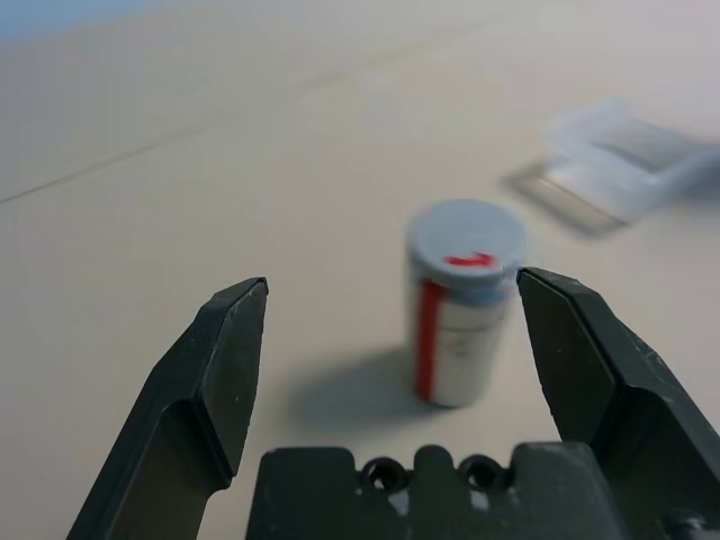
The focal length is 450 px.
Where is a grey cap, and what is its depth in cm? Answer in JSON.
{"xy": [466, 242], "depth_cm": 17.9}
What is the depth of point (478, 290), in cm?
17.6
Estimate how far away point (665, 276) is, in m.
0.324
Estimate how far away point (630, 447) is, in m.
0.080
